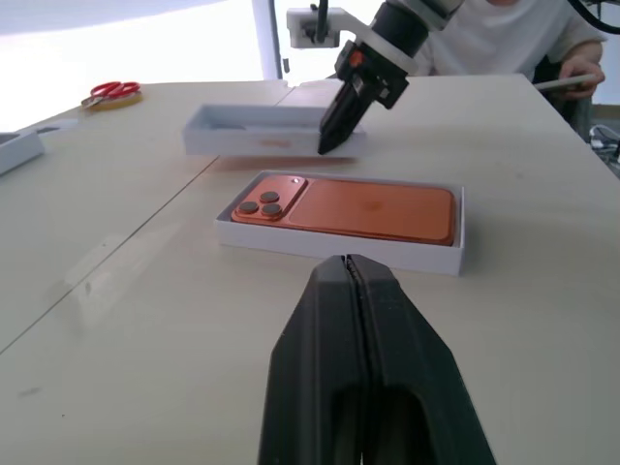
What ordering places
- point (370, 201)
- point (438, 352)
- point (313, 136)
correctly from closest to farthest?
point (438, 352), point (370, 201), point (313, 136)

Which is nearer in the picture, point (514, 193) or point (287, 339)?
point (287, 339)

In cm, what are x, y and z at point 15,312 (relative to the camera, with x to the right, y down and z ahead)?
(-19.8, 5.1, 25.2)

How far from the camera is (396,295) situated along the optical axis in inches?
2.87

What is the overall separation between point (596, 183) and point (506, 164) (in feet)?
0.246

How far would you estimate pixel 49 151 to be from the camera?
52.2cm

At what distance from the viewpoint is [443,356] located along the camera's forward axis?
0.064 m

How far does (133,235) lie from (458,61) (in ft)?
3.122

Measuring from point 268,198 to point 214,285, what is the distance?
84mm

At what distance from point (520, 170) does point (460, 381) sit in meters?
0.352

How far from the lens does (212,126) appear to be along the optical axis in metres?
0.454

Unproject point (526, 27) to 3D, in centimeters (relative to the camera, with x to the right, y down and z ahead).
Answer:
(52.0, -50.7, 91.1)

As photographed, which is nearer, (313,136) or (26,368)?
(26,368)

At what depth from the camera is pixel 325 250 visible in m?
0.268

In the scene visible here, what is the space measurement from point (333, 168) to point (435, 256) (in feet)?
0.568

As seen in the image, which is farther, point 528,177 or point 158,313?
point 528,177

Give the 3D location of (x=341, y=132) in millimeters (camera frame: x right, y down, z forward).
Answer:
(30, -102, 373)

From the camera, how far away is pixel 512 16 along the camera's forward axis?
89.7cm

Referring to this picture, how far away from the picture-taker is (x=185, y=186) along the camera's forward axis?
390mm

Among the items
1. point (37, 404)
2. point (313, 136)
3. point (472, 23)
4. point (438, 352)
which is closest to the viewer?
point (438, 352)

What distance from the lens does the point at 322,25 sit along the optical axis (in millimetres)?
312

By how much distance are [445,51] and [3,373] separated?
105.8 cm

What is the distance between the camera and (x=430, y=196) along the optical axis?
0.290 meters
